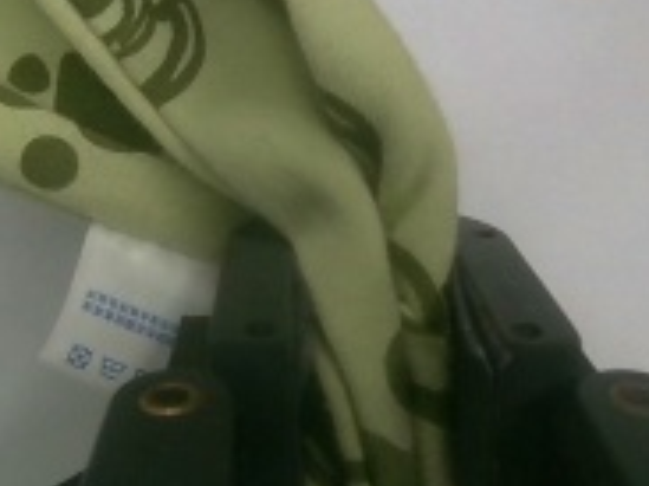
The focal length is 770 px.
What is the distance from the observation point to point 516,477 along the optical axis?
0.081 m

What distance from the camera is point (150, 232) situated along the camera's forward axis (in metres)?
0.107

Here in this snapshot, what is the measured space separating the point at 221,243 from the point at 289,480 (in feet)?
0.138

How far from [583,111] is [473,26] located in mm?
47

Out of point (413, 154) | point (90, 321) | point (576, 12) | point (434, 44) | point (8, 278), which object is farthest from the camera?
point (576, 12)

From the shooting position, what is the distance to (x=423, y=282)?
9.0cm

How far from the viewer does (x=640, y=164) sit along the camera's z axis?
0.850 ft

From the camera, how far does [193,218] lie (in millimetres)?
106

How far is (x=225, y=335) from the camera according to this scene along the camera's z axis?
0.078 metres

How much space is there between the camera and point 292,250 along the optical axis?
93 mm

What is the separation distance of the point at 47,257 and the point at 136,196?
80 mm

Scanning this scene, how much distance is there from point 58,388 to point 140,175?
88 mm

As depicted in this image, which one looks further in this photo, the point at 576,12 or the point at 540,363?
the point at 576,12

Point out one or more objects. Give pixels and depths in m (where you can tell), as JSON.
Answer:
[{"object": "fabric", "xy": [370, 246]}, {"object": "white care label", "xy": [122, 321], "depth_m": 0.112}]

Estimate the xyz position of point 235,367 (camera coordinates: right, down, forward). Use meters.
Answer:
(-0.009, 0.012, 0.077)

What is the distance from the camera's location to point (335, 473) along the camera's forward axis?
0.091 metres

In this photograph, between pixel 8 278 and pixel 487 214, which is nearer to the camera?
pixel 8 278

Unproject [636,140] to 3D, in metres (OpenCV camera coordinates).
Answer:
(0.103, -0.034, 0.260)
